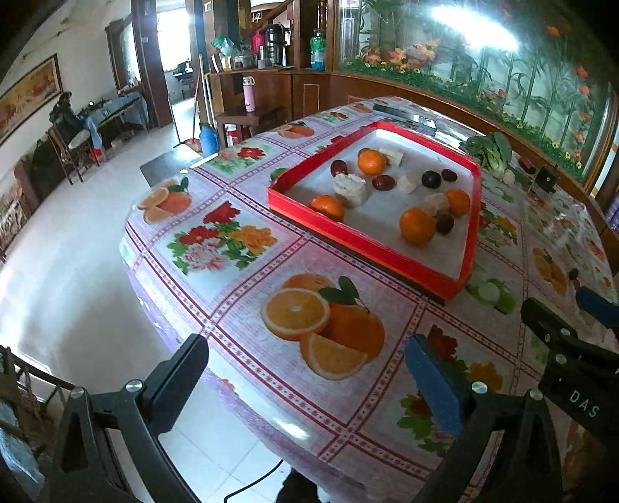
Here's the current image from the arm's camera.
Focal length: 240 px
depth of point x=428, y=393
Roughly is fine. Tell me briefly.
=> It's 8 cm away.
depth of point x=368, y=208
Roughly is fine. Tell me briefly.
=> It's 25 cm away.
depth of point x=304, y=283
Roughly is fine. Tell me briefly.
=> It's 19 cm away.
depth of point x=458, y=322
Roughly is fine. Tell me briefly.
=> It's 17 cm away.
